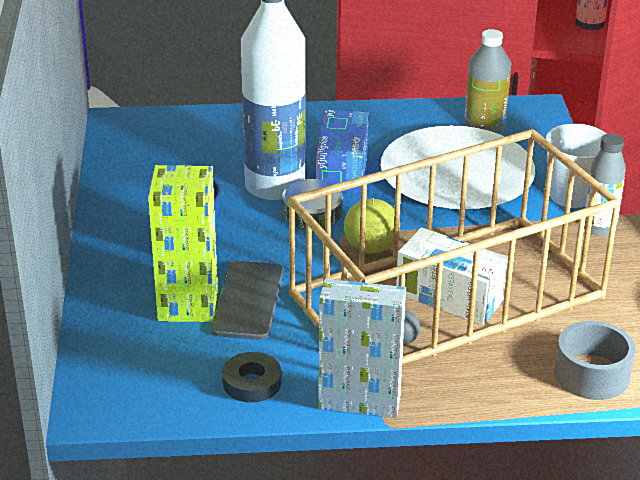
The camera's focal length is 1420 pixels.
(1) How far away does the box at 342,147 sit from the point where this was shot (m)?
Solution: The distance between the camera and the box at 342,147 comes out to 2.02 m.
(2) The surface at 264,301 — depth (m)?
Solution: The surface at 264,301 lies at roughly 1.83 m from the camera.
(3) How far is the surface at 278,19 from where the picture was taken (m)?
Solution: Relative to the camera, the surface at 278,19 sits at a depth of 1.90 m.
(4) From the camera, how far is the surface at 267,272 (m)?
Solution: The depth of the surface at 267,272 is 1.88 m.
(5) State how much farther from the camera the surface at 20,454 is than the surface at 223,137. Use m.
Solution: Along the viewing axis, the surface at 20,454 lies beyond the surface at 223,137 by 0.77 m.
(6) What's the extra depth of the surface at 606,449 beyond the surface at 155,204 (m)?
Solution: Compared with the surface at 155,204, the surface at 606,449 is farther from the lens by 1.26 m.
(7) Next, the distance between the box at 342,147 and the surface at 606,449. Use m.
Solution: The straight-line distance between the box at 342,147 and the surface at 606,449 is 1.24 m.
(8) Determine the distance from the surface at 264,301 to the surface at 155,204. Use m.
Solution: The Euclidean distance from the surface at 264,301 to the surface at 155,204 measures 0.22 m.
